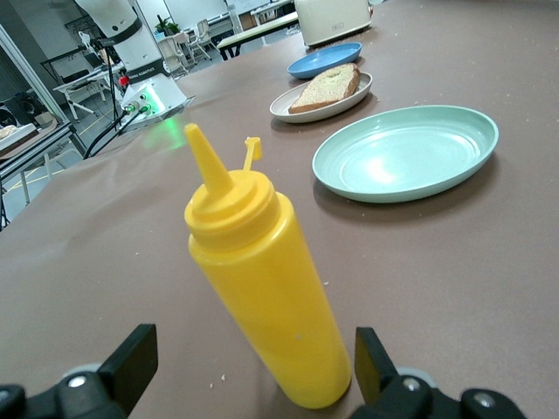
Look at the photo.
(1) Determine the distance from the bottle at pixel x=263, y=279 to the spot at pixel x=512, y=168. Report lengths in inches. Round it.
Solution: Approx. 12 in
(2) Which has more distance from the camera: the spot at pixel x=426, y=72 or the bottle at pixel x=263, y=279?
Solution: The spot at pixel x=426, y=72
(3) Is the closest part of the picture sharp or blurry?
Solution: Fairly sharp
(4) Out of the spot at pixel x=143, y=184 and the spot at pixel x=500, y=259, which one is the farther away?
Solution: The spot at pixel x=143, y=184
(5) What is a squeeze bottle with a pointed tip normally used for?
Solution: It is used to squeeze out sauces such as mustard or ketchup.
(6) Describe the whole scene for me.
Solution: A yellow squeeze bottle stands on a brown table between two black gripper fingers, with plates behind it, one of them holding a slice of bread. A white robot arm and a cream-coloured appliance are further back. Beyond the table there are more tables and chairs in what looks like a lab or workshop.
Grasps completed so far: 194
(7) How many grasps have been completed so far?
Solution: 194 grasps
